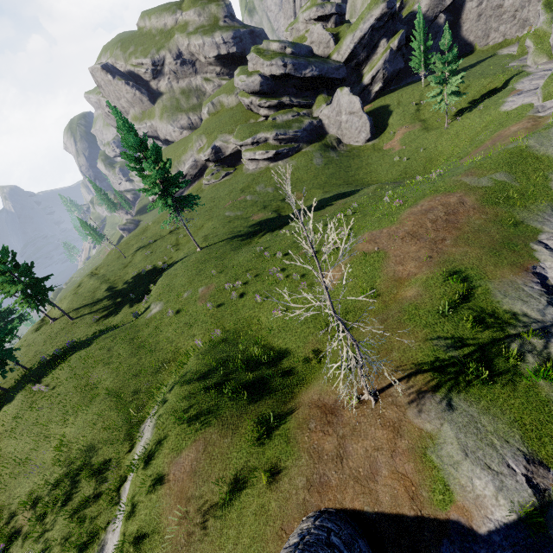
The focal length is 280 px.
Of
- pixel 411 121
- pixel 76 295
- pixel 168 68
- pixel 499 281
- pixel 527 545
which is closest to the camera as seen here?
pixel 527 545

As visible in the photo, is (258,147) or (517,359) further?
(258,147)

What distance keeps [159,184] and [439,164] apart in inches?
1260

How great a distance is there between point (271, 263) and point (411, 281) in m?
11.6

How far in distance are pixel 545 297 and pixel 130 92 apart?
270ft

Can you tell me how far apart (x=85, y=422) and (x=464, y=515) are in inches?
770

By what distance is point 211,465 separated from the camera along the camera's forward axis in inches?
421

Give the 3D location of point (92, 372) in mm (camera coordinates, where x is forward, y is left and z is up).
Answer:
(20562, 13719, -7165)

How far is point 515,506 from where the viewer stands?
23.2ft

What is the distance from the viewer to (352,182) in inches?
1547

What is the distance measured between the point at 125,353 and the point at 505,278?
24.2m

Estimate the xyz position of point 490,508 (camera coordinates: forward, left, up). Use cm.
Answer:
(722, -559, -606)

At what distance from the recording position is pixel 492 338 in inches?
416

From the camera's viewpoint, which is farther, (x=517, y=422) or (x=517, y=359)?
(x=517, y=359)

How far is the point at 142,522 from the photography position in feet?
33.3

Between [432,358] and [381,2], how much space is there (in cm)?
5700

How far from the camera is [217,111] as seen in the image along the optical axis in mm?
58312

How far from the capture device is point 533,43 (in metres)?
37.1

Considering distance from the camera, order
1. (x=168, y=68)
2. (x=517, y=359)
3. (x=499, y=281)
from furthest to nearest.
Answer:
(x=168, y=68) → (x=499, y=281) → (x=517, y=359)

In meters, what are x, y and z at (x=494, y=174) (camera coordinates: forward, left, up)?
(18.53, -14.62, 6.80)

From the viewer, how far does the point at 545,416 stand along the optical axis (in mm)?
8141

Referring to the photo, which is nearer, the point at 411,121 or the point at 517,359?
the point at 517,359

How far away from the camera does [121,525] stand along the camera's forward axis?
1062 centimetres
